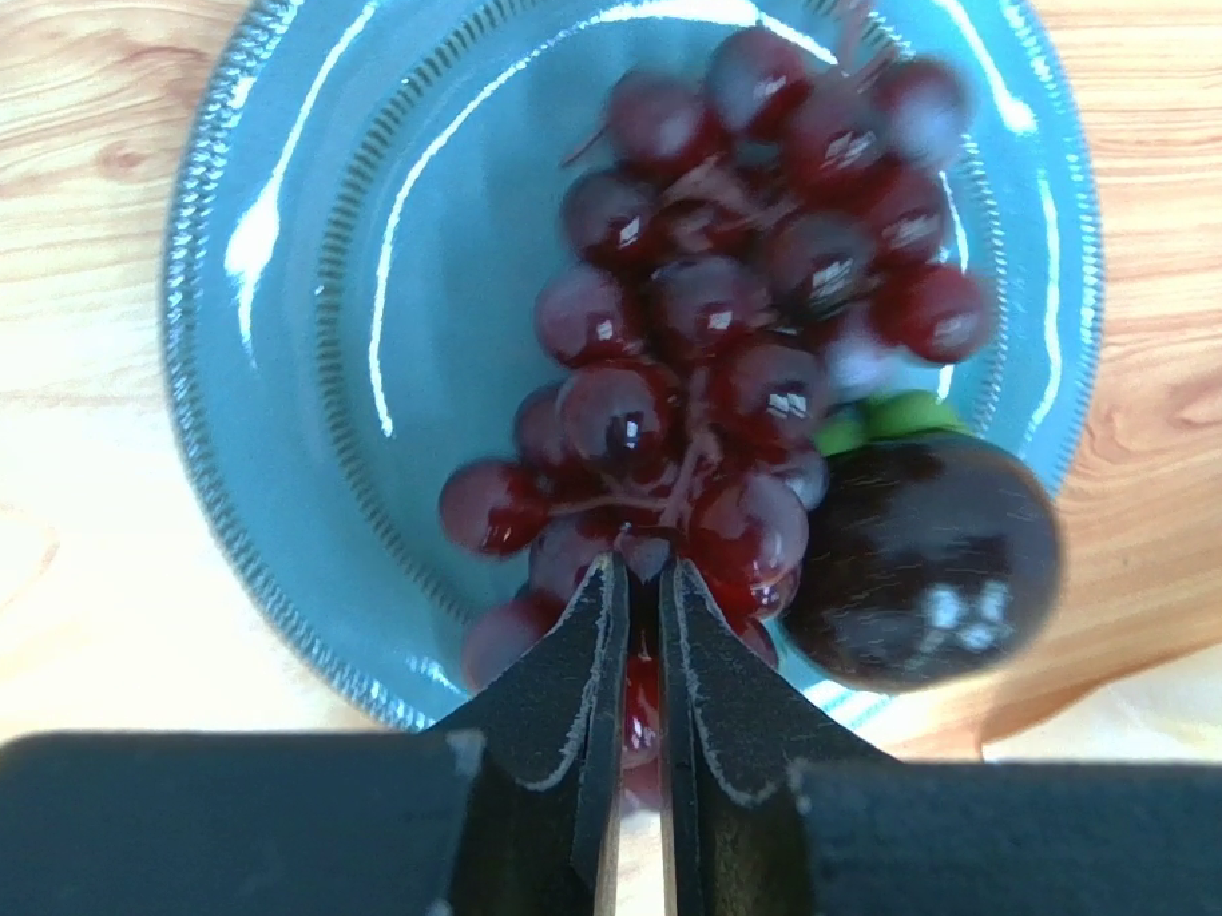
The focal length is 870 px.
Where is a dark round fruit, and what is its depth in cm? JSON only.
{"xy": [921, 560], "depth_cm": 17.3}
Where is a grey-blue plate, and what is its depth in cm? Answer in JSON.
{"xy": [305, 344], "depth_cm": 17.4}
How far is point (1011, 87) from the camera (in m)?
0.207
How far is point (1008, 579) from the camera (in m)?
0.178
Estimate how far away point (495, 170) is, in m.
0.185
